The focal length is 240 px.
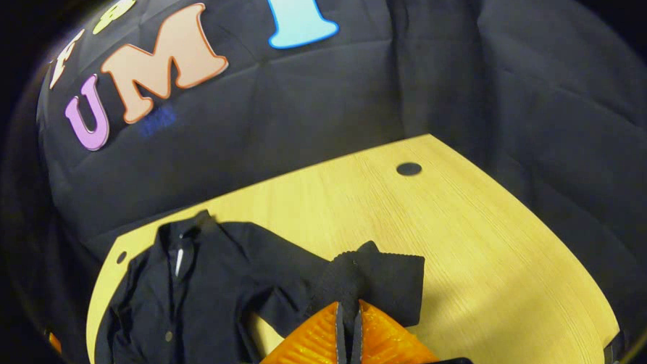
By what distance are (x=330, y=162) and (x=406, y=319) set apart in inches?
19.66

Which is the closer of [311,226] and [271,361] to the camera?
[271,361]

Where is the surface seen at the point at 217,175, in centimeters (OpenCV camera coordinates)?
(-29.9, -3.3, 63.6)

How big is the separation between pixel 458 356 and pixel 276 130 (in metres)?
0.627

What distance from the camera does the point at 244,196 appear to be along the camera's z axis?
0.552 m

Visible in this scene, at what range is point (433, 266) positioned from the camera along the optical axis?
0.893ft

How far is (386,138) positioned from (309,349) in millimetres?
629

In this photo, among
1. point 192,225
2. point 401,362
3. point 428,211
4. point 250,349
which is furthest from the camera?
point 192,225

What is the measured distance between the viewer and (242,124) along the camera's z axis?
0.582 meters

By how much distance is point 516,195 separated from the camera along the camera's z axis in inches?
24.50

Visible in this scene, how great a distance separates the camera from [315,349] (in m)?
0.074

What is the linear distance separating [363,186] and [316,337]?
403mm

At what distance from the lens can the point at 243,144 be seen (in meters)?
0.609

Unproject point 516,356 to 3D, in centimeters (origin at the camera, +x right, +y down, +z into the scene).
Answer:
(21.2, 20.1, 12.1)

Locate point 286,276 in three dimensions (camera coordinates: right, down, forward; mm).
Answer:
(-52, 143, 299)

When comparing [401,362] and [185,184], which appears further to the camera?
[185,184]

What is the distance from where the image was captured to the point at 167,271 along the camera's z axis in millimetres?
353

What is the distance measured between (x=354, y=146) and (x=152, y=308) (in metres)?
0.631

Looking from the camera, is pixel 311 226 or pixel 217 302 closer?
pixel 217 302

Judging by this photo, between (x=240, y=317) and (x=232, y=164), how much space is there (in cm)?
47.6

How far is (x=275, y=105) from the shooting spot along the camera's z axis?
56.8 centimetres

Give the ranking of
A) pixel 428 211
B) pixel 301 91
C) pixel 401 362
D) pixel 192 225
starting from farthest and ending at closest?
1. pixel 301 91
2. pixel 192 225
3. pixel 428 211
4. pixel 401 362

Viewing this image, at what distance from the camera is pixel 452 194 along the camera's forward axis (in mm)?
389
